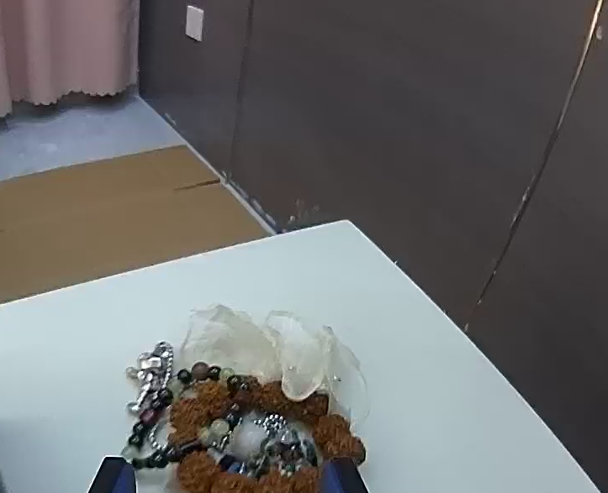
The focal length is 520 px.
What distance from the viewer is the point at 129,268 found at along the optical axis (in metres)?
0.990

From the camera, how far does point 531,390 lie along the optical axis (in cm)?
67.0

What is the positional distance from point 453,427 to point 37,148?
1.418 meters

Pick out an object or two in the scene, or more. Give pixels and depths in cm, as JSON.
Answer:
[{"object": "white desk", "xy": [457, 425], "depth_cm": 27.1}]

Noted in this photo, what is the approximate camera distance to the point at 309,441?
0.233 meters

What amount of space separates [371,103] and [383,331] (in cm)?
60.4

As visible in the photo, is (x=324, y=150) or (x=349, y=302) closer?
(x=349, y=302)

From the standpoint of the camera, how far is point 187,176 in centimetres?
131.3

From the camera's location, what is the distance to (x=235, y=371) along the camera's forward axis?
0.261 metres

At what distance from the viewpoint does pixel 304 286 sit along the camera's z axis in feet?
1.121

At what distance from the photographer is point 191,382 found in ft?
0.815

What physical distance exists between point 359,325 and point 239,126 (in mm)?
978

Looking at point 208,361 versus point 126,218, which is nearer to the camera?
point 208,361

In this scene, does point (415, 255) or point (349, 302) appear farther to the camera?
point (415, 255)

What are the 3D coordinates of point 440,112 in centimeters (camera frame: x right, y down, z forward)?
(20.3, -20.2, 73.3)

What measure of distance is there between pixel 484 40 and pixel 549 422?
52.6 centimetres

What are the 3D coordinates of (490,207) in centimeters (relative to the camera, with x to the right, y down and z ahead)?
(26.0, -6.1, 69.0)

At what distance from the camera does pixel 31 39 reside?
1330 millimetres
